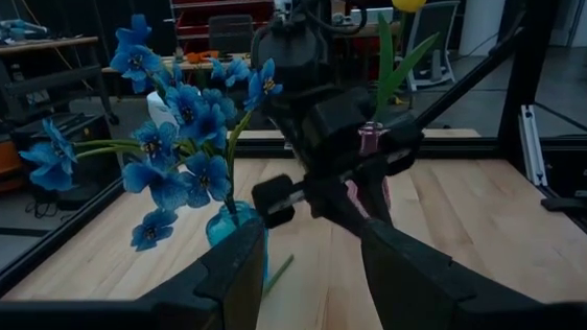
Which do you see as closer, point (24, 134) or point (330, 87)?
point (330, 87)

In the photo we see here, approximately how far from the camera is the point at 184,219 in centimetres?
52.7

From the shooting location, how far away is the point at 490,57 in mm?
604

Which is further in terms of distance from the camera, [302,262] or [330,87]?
[302,262]

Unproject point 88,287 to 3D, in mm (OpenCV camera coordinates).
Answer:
(-249, 149, 397)

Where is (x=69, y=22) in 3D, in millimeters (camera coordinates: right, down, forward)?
(-2537, -1614, 3787)

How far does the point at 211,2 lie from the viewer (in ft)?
11.290

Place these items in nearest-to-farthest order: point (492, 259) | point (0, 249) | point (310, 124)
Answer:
point (310, 124) → point (492, 259) → point (0, 249)

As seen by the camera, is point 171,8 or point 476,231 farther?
point 171,8

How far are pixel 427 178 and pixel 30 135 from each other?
2366 mm

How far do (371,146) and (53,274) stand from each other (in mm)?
427

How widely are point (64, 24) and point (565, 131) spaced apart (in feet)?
16.930

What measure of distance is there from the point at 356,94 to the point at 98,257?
0.399 metres

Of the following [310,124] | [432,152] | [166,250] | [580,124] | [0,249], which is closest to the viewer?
[310,124]

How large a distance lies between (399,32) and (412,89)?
1.867ft

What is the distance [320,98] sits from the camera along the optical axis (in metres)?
0.345

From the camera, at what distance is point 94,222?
53.0 centimetres

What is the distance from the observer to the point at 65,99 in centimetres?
337.1

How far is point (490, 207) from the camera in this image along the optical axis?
1.687ft

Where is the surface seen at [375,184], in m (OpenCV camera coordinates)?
(0.080, 0.019, 0.332)

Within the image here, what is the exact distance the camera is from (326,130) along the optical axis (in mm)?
307

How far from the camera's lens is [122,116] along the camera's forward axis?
388.1 centimetres

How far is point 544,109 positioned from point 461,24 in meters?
2.229
